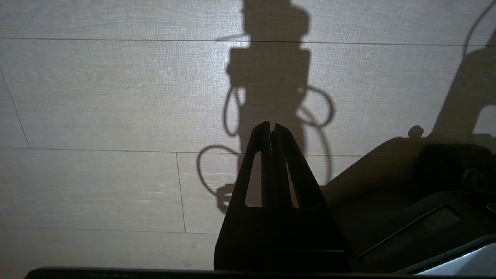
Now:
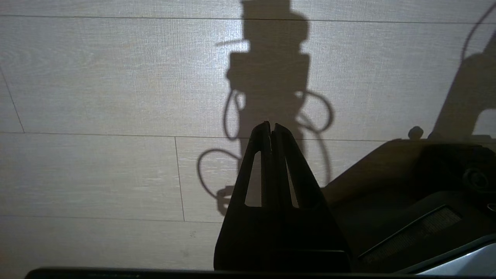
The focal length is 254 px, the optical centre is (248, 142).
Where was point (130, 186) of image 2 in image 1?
[133, 199]
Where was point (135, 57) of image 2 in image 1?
[138, 77]
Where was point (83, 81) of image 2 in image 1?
[88, 100]
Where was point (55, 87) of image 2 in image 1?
[60, 105]
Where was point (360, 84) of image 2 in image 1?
[356, 103]
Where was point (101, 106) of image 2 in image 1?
[105, 123]
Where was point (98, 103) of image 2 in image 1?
[102, 120]
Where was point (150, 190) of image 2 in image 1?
[152, 203]
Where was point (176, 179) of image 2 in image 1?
[177, 192]
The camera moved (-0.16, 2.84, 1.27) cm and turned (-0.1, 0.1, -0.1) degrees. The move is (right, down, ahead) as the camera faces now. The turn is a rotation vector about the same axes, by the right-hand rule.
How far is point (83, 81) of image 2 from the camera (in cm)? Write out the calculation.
Match in image 1: (88, 100)
Lens distortion: small
Corrected for the turn = (88, 100) rotated by (0.1, -0.1, 0.1) degrees = (87, 99)
Disparity in y = 99 - 81 = 18 px
Pixels from centre = 99 - 142 = -43 px
Depth = (focal length × move down - pixels from centre × move ahead) / disparity = (254 × 2.84 - (-43) × 1.27) / 18 = (721.36 - (-54.61)) / 18 = 775.97 / 18 = 43.1 cm
